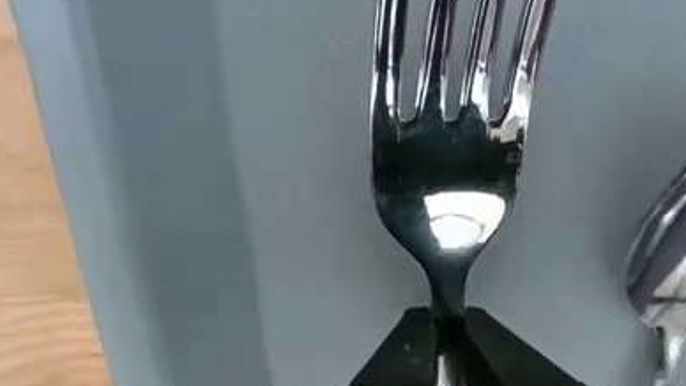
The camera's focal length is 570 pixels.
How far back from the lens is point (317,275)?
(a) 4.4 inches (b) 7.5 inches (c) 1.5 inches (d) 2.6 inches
a
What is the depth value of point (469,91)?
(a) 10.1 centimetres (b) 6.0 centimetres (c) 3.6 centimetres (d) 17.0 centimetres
a
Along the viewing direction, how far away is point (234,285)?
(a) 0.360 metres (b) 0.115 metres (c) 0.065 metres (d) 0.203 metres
b
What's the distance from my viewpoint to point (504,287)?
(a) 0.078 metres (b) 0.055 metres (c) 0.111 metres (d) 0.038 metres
c
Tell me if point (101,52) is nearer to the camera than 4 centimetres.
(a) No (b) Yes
a
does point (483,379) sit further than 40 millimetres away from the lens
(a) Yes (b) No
a
